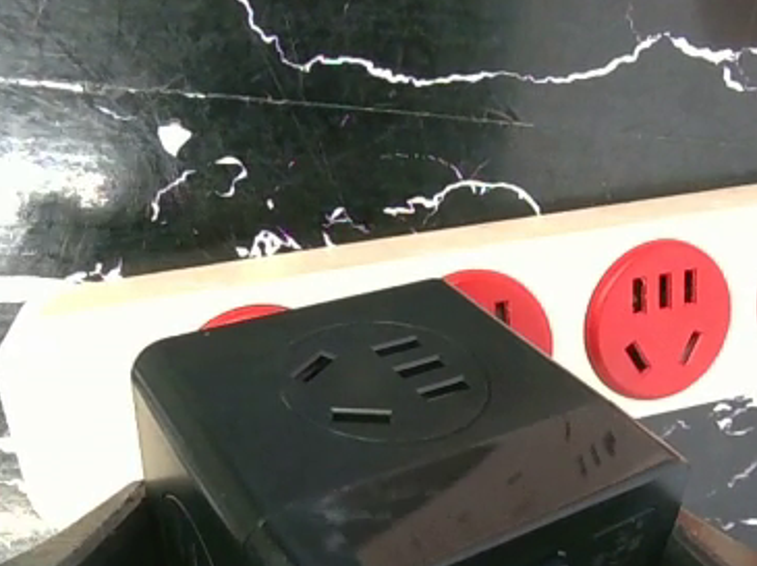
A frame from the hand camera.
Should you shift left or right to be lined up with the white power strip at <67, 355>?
Left.
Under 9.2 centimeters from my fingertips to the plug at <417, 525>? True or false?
True.
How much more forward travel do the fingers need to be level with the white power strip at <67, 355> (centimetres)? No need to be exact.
2 centimeters.
